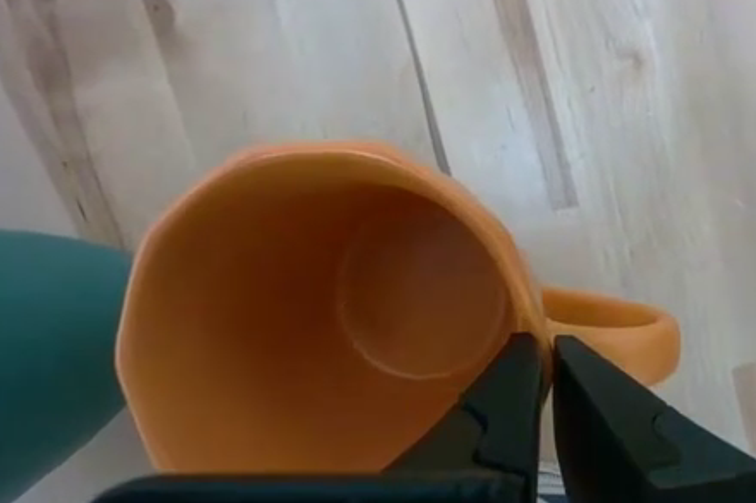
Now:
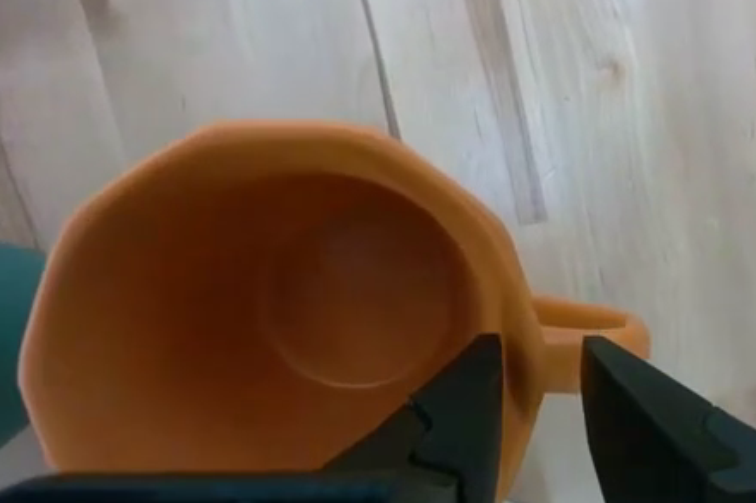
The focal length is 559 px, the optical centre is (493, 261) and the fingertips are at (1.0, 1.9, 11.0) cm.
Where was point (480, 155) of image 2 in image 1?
[513, 145]
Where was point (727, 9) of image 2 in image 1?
out of view
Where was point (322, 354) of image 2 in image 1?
[393, 348]
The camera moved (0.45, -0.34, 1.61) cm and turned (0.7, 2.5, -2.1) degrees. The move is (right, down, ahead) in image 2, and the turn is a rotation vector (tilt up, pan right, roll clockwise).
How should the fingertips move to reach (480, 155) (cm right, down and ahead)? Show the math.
Same point in image 1: (513, 145)
Lens distortion: small
Corrected for the turn = (513, 145) rotated by (-0.7, -2.5, 2.1) degrees = (493, 153)
Parallax in x = 493 − 480 = 13 px
Pixels from centre = 493 − 493 = 0 px
Depth = (focal length × move right − pixels from centre × move ahead) / parallax = (559 × 0.45 − 0 × 1.61) / 13 = (251.55 − 0) / 13 = 251.55 / 13 = 19.4 cm
Right of the camera = (x − centre x) × depth / focal length = (480 − 493) × 19.4 / 559 = -0.5 cm
Down from the camera = (y − centre y) × depth / focal length = (155 − 261) × 19.4 / 559 = -3.7 cm
Offset = (right, down, depth) − fingertips = (-0.5, -3.7, 19.4) − (1.0, 1.9, 11.0) = (-1.5, -5.6, 8.4) cm
If I closed now, would that point be between the fingertips? no
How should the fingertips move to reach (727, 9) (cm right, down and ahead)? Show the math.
Same point in image 1: out of view, so can't triangulate
Depth by eye ≈ 20.0 cm
Right of the camera ≈ 8.5 cm
Down from the camera ≈ -9.1 cm
Offset = (right, down, depth) − fingertips = (8.5, -9.1, 20.0) − (1.0, 1.9, 11.0) = (7.5, -11.0, 9.0) cm
If I closed now, would that point be between the fingertips? no
